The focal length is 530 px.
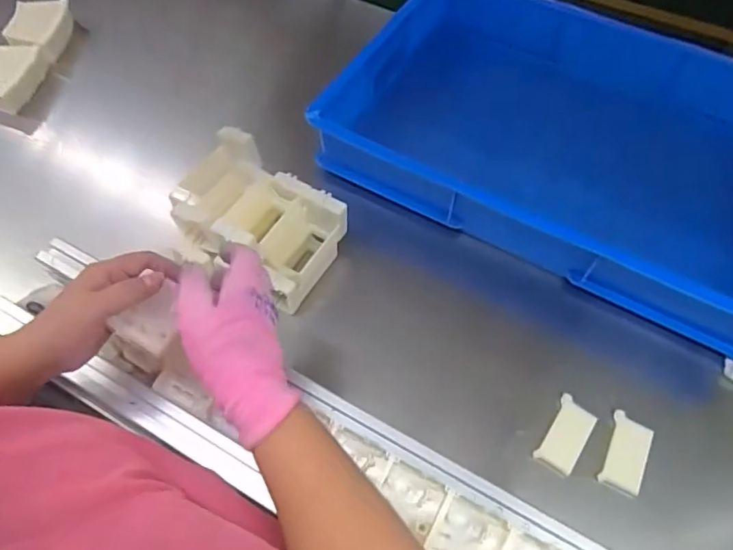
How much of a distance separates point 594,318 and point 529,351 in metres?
0.113

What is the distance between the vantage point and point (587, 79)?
86.8cm

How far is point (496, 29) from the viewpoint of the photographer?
33.96 inches

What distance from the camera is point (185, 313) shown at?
1.194 feet

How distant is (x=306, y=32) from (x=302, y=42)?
34mm

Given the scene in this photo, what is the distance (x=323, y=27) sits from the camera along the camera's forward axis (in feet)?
3.645

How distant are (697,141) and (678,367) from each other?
38.1 cm

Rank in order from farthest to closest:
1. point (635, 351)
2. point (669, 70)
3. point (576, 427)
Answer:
point (669, 70) > point (635, 351) > point (576, 427)

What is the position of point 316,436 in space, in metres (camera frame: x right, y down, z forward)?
(-0.032, 0.105, 0.348)

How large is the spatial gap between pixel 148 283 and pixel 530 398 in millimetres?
408

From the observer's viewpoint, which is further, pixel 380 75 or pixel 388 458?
pixel 380 75

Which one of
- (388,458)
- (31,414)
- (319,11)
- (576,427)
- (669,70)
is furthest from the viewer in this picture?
(319,11)

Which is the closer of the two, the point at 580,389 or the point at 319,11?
the point at 580,389

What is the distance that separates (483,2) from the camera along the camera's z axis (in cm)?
84.1

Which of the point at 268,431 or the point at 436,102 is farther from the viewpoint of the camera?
the point at 436,102

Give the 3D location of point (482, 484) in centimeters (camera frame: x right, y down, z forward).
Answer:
(9.0, 16.2, 41.2)

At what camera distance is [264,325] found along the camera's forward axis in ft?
1.255

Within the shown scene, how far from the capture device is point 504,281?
691 millimetres

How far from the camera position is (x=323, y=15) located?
107.8 centimetres

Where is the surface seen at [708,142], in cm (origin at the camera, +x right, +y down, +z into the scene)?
(51.0, -19.7, 79.5)

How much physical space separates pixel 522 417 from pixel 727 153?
531 millimetres

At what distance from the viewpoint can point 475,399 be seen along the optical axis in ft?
1.949

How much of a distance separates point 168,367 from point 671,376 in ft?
1.832
